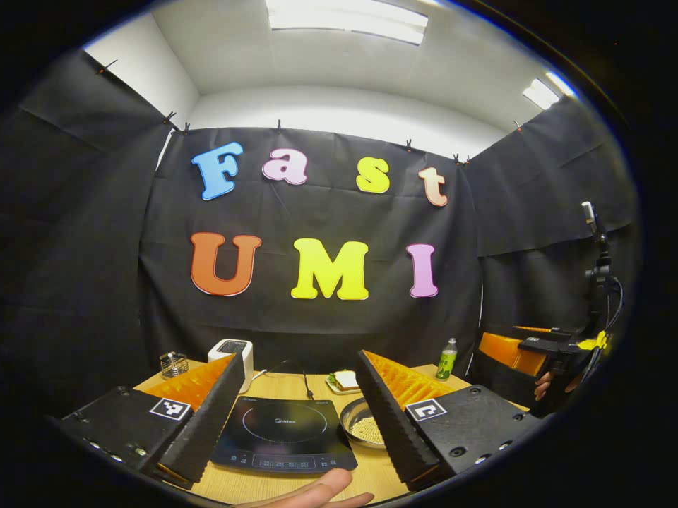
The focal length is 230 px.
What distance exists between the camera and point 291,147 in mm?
1104

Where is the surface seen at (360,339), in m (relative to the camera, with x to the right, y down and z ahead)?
(0.106, 0.431, 0.940)

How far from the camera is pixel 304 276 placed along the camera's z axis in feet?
3.155

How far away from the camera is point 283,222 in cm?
100.2

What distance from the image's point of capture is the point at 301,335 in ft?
2.914

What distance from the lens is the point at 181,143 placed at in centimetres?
93.7

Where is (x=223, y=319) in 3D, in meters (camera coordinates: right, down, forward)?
(-0.476, 0.317, 0.819)

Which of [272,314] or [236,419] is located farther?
[272,314]

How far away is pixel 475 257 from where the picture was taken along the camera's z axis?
1.147 meters

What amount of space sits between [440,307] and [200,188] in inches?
55.13

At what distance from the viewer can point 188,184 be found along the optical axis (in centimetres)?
91.0

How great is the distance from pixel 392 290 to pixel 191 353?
3.179ft

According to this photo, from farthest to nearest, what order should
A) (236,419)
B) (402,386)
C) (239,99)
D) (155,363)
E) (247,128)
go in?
(239,99) → (247,128) → (155,363) → (236,419) → (402,386)

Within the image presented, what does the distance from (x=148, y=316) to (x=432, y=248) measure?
56.04 inches

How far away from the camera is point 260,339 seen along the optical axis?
0.842m

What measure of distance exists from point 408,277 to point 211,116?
6.638 feet

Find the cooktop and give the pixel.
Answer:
[282, 432]

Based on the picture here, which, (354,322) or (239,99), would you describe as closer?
(354,322)
